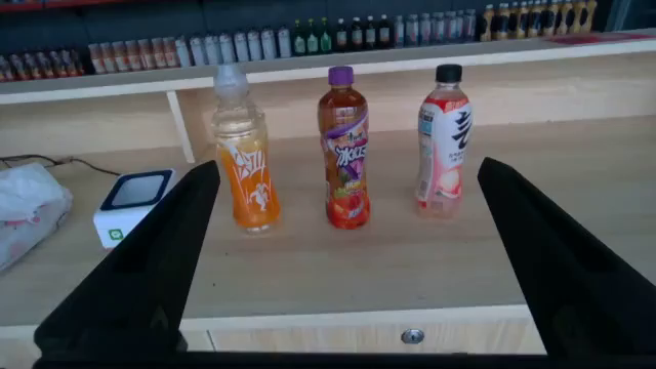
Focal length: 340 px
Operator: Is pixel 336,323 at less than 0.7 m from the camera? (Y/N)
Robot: Y
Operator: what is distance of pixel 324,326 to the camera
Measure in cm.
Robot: 35.5
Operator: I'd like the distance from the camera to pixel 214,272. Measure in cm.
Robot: 40.2
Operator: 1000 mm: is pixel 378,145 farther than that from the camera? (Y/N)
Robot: N
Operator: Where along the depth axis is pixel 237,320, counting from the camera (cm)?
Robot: 35.2
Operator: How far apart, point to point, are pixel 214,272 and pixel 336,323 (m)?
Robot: 0.159
